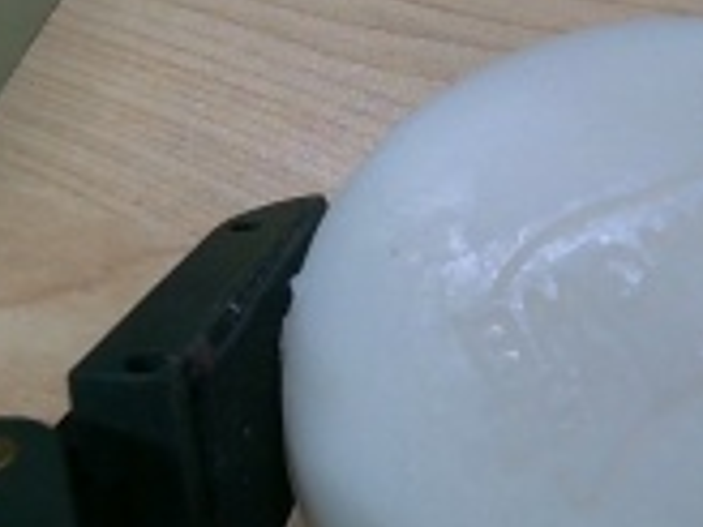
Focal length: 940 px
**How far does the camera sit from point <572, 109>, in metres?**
0.076 metres

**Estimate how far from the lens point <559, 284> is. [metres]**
0.070 metres

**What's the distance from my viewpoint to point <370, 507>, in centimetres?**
7.1 centimetres

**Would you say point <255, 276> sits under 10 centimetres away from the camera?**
yes

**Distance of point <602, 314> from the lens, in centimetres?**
6.8 centimetres

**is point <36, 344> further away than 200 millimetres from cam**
no

